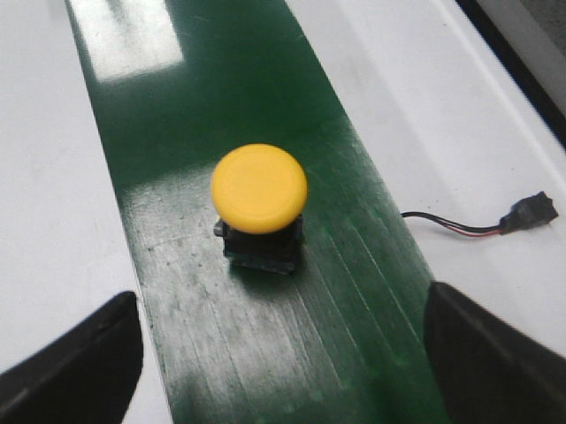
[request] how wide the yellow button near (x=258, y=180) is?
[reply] Probably around 3.6cm.
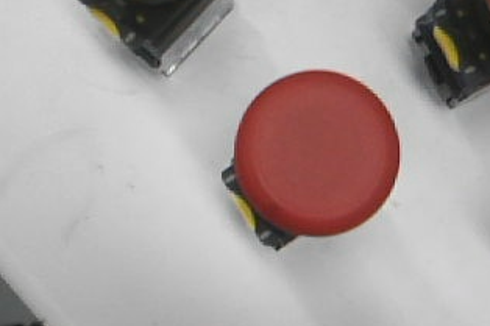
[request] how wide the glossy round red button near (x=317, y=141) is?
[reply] Probably around 3.8cm.
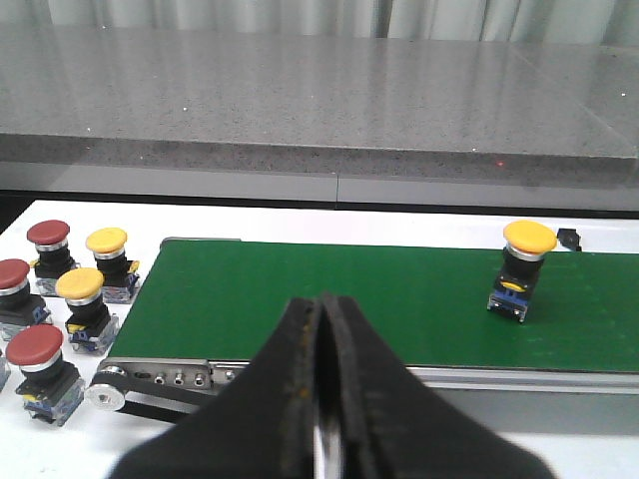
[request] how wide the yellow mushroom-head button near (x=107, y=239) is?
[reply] Probably around 3.6cm.
